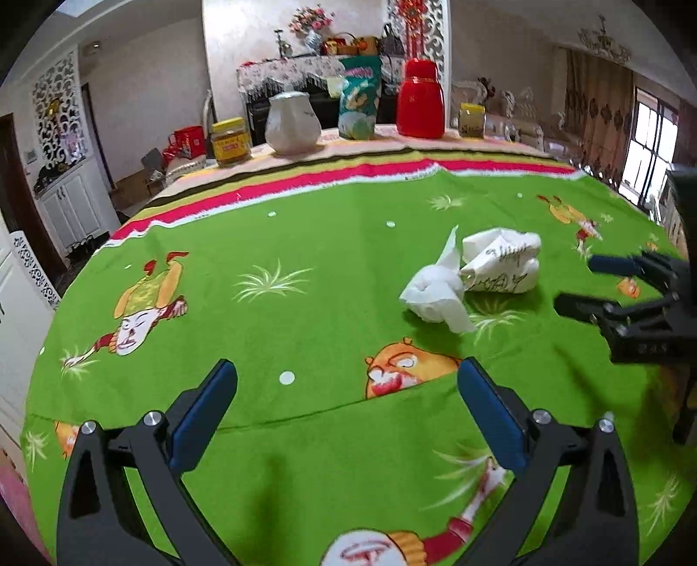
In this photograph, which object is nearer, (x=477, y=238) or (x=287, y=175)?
(x=477, y=238)

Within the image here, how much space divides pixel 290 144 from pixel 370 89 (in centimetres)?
25.0

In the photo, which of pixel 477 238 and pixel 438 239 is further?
pixel 438 239

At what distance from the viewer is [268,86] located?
64.66 inches

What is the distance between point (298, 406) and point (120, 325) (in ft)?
0.679

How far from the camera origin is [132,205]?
8.925ft

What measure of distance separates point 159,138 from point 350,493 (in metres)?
4.018

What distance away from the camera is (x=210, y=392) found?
0.087m

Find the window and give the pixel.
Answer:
(654,174)

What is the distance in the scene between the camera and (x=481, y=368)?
0.322ft

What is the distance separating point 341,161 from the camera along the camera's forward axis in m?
0.471

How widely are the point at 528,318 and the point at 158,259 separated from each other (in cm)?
39.7

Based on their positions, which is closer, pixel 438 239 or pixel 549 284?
pixel 549 284

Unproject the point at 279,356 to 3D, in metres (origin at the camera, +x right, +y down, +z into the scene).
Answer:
(-0.046, 0.048, 0.175)

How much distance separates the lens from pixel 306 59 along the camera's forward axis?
5.275ft

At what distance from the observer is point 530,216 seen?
1.009ft

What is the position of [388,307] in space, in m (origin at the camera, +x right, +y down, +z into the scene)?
(0.031, 0.016, 0.202)

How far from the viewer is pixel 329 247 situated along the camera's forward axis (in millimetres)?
264
